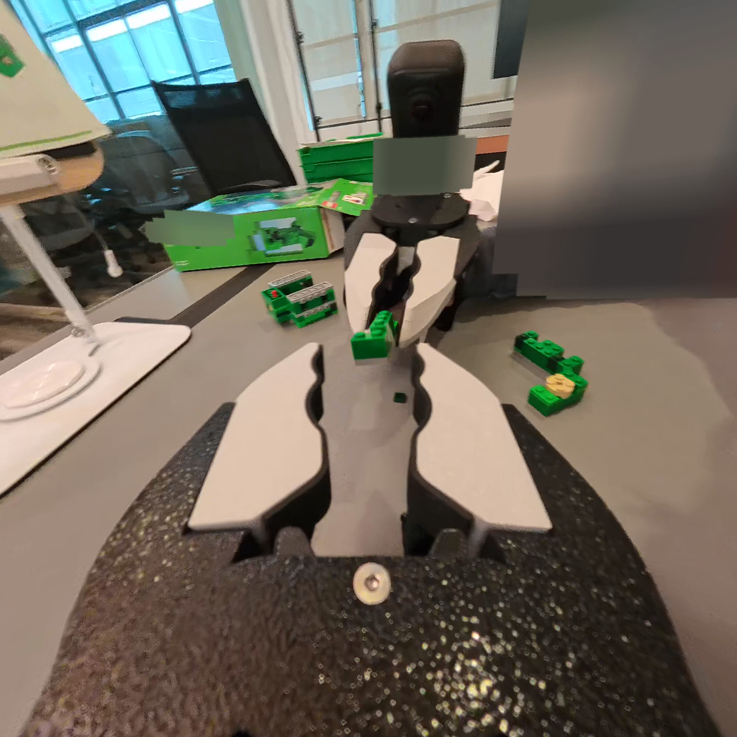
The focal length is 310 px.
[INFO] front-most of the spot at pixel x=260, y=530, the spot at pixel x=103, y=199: The spot at pixel x=260, y=530
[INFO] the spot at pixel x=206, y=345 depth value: 327 millimetres
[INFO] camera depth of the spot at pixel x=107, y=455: 224 millimetres
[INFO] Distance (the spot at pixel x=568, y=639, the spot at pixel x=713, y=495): 187 millimetres
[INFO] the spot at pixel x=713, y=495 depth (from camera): 157 millimetres
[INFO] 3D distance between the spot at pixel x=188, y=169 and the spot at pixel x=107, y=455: 3859 millimetres
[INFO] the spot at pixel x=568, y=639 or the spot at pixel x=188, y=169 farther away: The spot at pixel x=188, y=169
